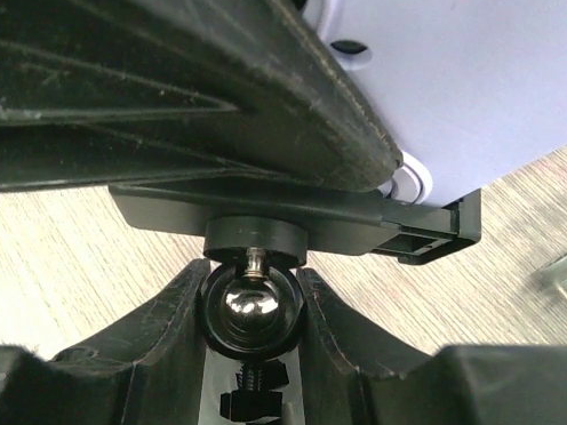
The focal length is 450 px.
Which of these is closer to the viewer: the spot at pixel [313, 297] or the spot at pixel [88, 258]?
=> The spot at pixel [313, 297]
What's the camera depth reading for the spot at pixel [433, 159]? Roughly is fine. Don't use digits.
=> Nine centimetres
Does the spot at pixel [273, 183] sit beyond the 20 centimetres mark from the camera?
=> No
